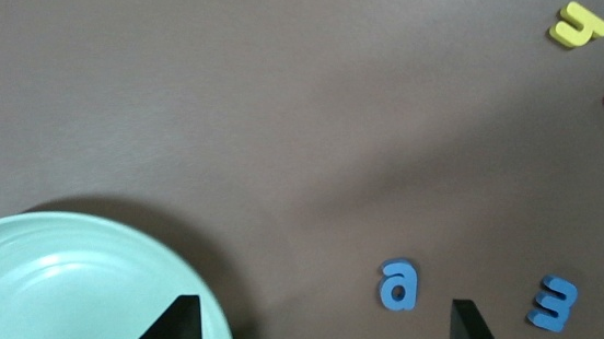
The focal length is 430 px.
Is the gripper going to be short of the green plate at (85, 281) even after moving 23 cm in the direction it points? Return JSON. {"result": false}
my fingertips and the small blue letter at (399, 283): how far apart in centimeters? Return JSON. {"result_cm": 12.6}
Which way is the green plate from the fingertips, left or right, and how far in centimeters? Return JSON. Positive means right. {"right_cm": -15.6}
